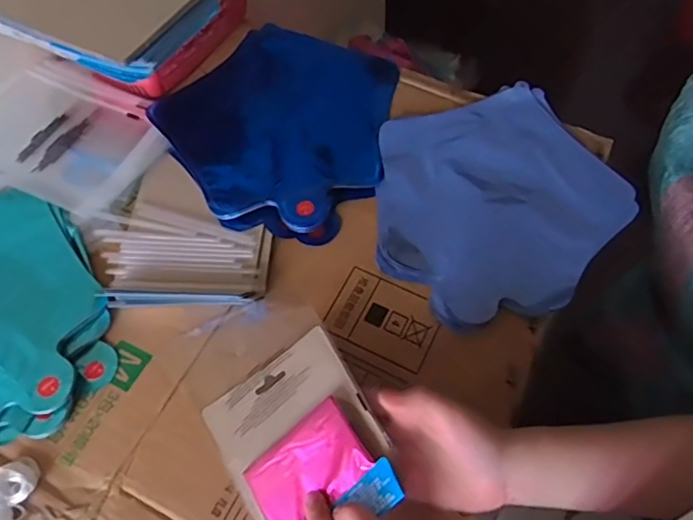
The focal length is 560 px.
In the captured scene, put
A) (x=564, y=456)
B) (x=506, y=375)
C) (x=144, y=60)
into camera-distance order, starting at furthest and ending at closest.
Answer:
1. (x=144, y=60)
2. (x=506, y=375)
3. (x=564, y=456)

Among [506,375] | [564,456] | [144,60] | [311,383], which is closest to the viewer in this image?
[564,456]

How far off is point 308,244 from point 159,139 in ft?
0.636

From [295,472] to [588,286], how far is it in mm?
556

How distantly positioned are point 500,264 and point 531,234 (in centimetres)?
5.1

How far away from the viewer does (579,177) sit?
0.553 m

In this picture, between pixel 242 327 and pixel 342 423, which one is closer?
pixel 342 423

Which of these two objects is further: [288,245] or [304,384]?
[288,245]

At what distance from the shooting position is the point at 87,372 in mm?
472

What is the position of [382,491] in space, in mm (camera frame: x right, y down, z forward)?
(23, 146, 354)

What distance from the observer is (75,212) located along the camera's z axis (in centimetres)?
54.0

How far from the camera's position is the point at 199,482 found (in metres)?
0.424

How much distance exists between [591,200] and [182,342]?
40.5cm

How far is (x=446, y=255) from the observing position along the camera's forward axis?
0.497 metres

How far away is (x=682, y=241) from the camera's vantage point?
54.6 centimetres

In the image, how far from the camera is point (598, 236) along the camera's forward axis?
52.4 cm

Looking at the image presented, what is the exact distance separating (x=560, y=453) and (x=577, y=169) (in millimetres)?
301

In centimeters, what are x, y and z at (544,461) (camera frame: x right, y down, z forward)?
(13.4, 13.6, 37.4)

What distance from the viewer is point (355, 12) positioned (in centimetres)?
138.3

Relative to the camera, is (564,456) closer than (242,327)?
Yes

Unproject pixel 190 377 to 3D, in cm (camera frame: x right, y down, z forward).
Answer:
(-12.5, 9.5, 46.4)

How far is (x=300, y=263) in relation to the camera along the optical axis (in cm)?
51.1

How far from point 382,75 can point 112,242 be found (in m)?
0.328
